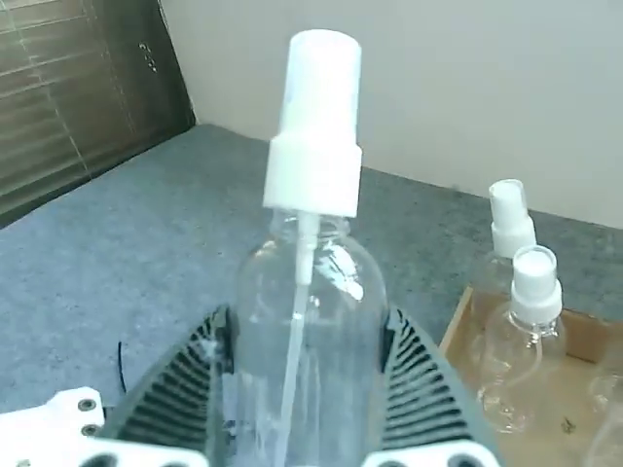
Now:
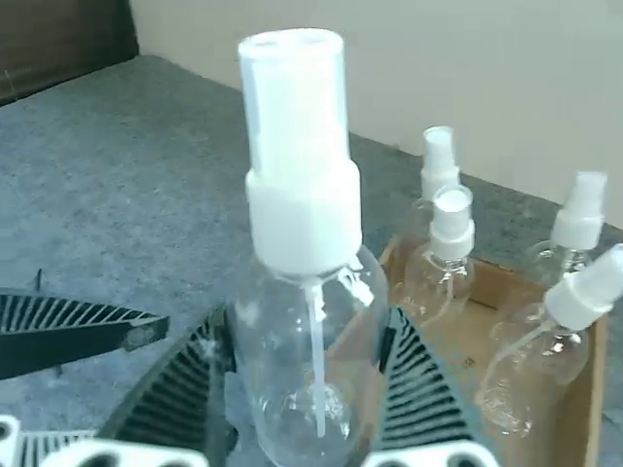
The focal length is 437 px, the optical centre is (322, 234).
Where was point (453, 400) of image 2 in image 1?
on the gripper
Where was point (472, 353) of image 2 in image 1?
[571, 415]
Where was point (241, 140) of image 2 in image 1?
hidden
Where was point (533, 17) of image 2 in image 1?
[591, 48]
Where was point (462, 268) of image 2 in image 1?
[552, 329]
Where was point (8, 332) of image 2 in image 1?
hidden
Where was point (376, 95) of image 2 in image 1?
[428, 140]
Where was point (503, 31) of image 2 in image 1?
[559, 65]
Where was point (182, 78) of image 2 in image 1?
[237, 141]
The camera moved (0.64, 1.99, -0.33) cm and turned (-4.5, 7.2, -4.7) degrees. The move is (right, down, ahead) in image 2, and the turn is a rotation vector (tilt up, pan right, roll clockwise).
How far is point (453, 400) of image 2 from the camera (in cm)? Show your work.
Match in image 1: it moves with the camera, so can't triangulate
Depth ≈ 8.7 cm
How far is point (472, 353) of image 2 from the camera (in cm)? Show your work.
Match in image 1: (571, 415)
Lens distortion: small
With the camera's turn undone = (571, 415) rotated by (4.5, -7.2, 4.7) degrees = (484, 383)
Shift in y = 383 - 353 = 30 px
Pixels from centre = 383 - 234 = 149 px
Depth = (focal length · move down - pixels from centre · move ahead) / shift = (437 · 1.99 - 149 · (-0.33)) / 30 = (869.63 - (-49.17)) / 30 = 918.8 / 30 = 30.6 cm
